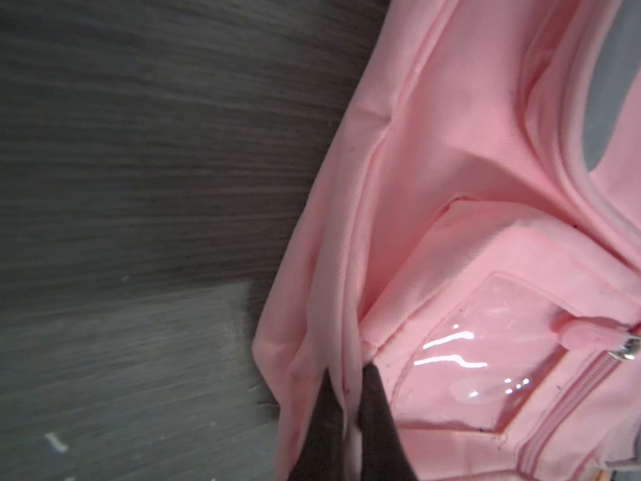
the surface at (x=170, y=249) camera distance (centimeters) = 9.8
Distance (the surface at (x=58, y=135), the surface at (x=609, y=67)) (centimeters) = 15.7
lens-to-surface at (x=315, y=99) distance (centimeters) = 9.8
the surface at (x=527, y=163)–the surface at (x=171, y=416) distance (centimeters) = 16.1
